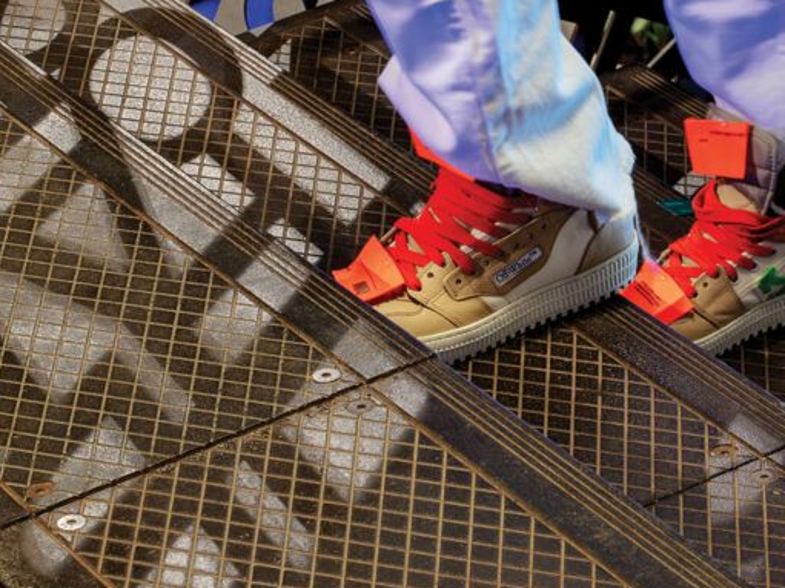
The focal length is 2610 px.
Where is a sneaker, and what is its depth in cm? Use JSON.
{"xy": [490, 263], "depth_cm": 246.2}
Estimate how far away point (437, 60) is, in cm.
230.3
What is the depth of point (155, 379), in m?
2.273
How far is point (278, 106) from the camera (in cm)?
283.4
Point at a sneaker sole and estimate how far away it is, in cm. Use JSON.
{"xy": [541, 307], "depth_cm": 250.2}
